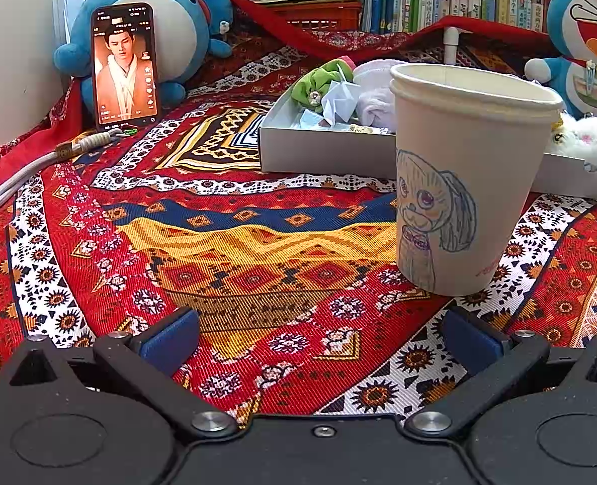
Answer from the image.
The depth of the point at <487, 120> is 112 millimetres.
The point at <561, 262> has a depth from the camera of 178 millimetres.
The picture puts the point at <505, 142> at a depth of 116 millimetres.
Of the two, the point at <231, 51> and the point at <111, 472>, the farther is the point at <231, 51>.
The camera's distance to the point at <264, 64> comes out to 550 millimetres.
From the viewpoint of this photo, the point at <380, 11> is 507 millimetres away.
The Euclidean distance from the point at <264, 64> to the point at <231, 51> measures 58 millimetres.
